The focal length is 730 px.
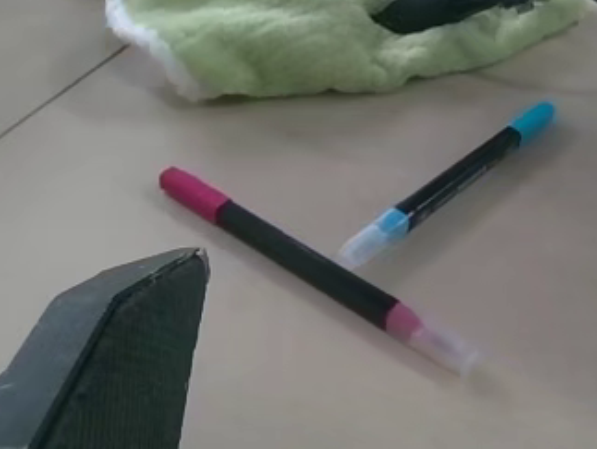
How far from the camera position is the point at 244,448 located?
8.11 inches

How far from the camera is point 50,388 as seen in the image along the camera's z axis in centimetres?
6.7

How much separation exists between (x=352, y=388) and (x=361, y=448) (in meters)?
0.020

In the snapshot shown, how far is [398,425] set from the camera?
210 mm

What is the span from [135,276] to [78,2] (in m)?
0.335

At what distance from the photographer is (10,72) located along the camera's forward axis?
34.0 centimetres

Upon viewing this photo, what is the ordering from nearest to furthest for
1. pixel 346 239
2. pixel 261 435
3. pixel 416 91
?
pixel 261 435 < pixel 346 239 < pixel 416 91

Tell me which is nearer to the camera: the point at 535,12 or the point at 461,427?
the point at 461,427

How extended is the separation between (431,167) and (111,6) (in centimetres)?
16.8

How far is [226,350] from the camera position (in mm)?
231

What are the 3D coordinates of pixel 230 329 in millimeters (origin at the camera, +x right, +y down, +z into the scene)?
(-21, 34, 236)

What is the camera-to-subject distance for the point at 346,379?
222 mm

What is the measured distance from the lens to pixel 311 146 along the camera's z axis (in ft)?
0.995

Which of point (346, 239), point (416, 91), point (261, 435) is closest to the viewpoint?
point (261, 435)

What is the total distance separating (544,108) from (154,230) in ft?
0.574

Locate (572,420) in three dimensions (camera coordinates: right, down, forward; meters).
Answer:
(0.082, 0.059, 0.210)

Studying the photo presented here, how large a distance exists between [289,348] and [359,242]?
0.048m

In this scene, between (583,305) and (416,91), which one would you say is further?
(416,91)

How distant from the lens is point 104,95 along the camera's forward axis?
12.91 inches

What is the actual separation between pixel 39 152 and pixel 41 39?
3.34 inches

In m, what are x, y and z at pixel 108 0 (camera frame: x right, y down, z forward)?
(-0.087, -0.104, 0.354)

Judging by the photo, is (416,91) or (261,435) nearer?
(261,435)

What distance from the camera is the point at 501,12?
369mm
